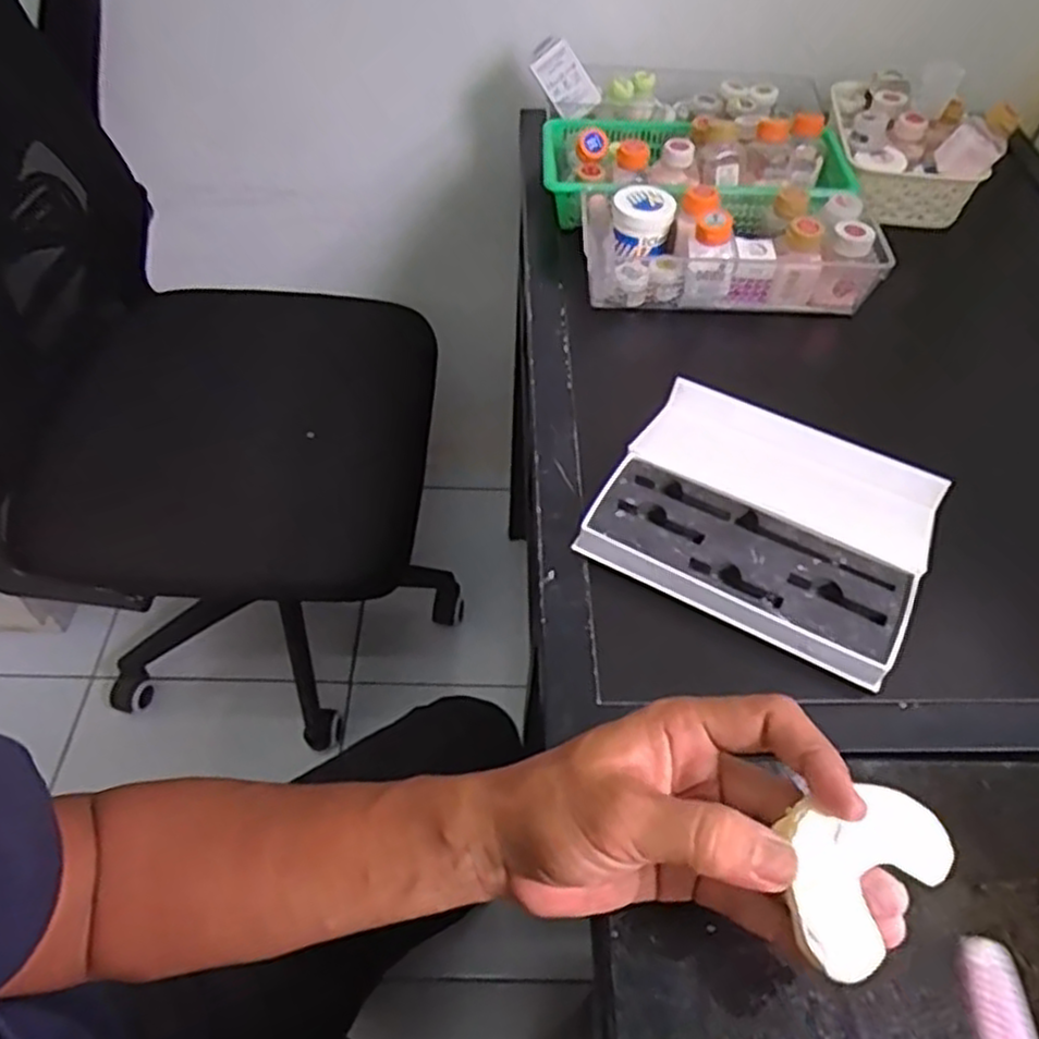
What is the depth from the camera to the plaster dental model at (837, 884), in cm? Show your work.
Opposite edges: (860, 783), (860, 983)
Actual span parallel to the image plane: about 7.6 cm
Span in pixels = 983 - 783 = 200 px
Focal length: about 780 px
Depth = focal length * actual span / span in pixels = 780 * 7.6 / 200 = 29.6 cm
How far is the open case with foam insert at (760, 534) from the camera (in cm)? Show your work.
Opposite edges: (626, 453), (918, 592)
Actual span parallel to the image plane: about 23.5 cm
Span in pixels = sqrt((918 - 626)^2 + (592 - 453)^2) = 323 px
Depth = focal length * actual span / span in pixels = 780 * 23.5 / 323 = 56.7 cm
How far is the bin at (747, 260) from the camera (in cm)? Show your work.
Opposite edges: (583, 251), (894, 260)
Actual span parallel to the image plane: about 28.8 cm
Span in pixels = sqrt((894 - 583)^2 + (260 - 251)^2) = 311 px
Depth = focal length * actual span / span in pixels = 780 * 28.8 / 311 = 72.2 cm
